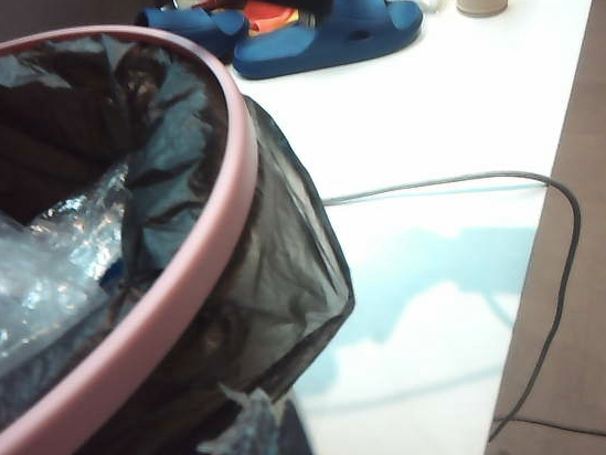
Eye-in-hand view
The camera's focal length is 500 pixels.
closer to camera: point (x=227, y=236) or point (x=328, y=298)?
Answer: Point (x=227, y=236)
Now determine: point (x=543, y=81) or point (x=240, y=78), which is farther from the camera?
Answer: Point (x=240, y=78)
What's the distance from my viewpoint to point (x=165, y=143)?
Answer: About 14.0 cm
Depth reading at point (x=296, y=298)?
Answer: About 13.1 cm
How far would I have to move to get from point (x=240, y=78) to point (x=165, y=143) in a straight line?
Answer: About 65.0 cm
Range to point (x=328, y=366)?
Answer: About 40.2 cm
what's the real distance point (x=328, y=366) to point (x=543, y=81)
Answer: About 45.5 cm
